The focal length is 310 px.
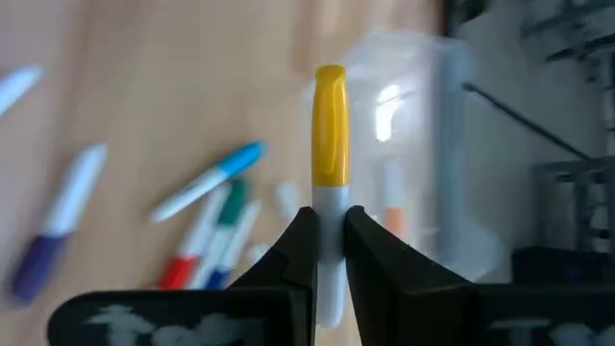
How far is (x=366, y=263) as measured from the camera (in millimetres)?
81

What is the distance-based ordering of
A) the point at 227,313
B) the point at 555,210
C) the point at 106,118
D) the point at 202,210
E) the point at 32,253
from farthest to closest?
the point at 555,210 → the point at 202,210 → the point at 106,118 → the point at 32,253 → the point at 227,313

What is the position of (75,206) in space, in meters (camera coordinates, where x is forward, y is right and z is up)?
(0.168, -0.124, -0.018)

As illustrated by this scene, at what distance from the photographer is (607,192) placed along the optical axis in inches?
88.93

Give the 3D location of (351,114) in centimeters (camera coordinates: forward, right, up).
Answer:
(29.7, 4.3, 5.4)

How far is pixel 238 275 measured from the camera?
0.735ft

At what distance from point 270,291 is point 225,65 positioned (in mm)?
221

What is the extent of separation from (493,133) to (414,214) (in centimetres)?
223.9

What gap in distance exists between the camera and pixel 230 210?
215mm

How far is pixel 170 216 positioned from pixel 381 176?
0.200 meters

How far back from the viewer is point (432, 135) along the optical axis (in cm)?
36.6

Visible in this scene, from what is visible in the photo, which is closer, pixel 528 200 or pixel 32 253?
pixel 32 253

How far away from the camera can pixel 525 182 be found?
2399 millimetres

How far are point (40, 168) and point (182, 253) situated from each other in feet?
0.292

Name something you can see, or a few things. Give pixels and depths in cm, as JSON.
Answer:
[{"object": "yellow-capped white marker", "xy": [332, 126], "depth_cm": 9.8}]

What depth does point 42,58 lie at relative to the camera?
0.170 m

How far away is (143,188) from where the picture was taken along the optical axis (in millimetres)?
193

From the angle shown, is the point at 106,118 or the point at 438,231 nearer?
the point at 106,118
